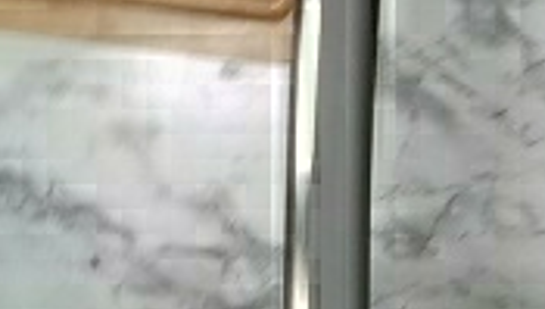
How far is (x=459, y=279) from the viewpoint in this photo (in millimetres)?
366

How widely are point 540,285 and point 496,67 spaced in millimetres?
85

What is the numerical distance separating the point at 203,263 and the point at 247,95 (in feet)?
0.220

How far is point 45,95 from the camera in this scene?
0.367m

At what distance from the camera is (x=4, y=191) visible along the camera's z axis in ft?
1.230

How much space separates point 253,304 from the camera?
14.73 inches

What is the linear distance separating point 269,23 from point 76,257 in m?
0.120

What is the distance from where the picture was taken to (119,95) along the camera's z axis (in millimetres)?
365

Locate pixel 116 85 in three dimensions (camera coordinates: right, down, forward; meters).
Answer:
(-0.059, -0.026, 0.364)

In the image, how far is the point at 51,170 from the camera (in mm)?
372

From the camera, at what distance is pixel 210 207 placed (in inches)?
14.54

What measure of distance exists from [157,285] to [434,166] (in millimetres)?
116

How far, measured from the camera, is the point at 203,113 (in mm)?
363

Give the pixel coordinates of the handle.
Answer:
(334, 204)

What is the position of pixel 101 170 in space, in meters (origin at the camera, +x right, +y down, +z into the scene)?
(-0.065, 0.006, 0.370)
